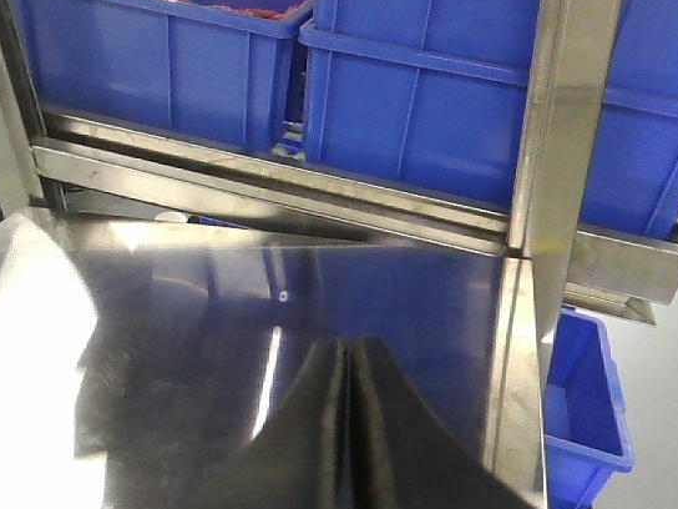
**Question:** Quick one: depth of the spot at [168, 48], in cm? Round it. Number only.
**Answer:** 73

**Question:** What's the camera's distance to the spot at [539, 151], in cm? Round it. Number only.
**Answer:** 58

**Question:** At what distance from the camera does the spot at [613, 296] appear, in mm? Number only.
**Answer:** 731

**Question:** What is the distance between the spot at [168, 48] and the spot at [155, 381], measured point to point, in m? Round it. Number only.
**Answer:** 0.43

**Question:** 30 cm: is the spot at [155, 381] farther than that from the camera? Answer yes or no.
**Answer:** Yes

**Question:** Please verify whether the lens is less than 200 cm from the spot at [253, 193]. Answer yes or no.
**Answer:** Yes

